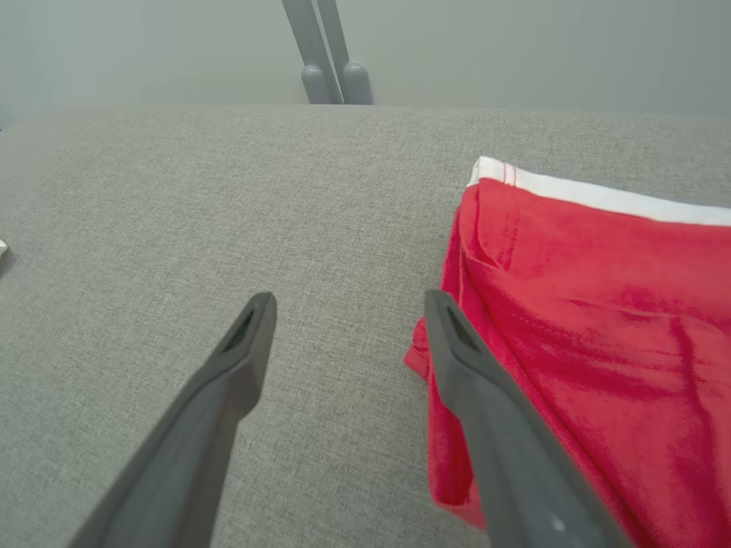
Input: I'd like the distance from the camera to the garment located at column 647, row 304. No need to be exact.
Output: 0.14 m
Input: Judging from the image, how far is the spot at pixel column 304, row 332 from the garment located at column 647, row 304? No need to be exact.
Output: 0.15 m
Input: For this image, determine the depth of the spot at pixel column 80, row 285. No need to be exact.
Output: 0.25 m
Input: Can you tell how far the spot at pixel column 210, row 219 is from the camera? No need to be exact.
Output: 0.26 m
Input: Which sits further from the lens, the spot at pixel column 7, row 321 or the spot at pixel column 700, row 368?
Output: the spot at pixel column 7, row 321
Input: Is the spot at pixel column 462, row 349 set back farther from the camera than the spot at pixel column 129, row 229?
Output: no
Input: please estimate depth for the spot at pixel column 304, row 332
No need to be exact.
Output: 0.20 m
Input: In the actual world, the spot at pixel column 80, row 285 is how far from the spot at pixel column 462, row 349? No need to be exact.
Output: 0.28 m
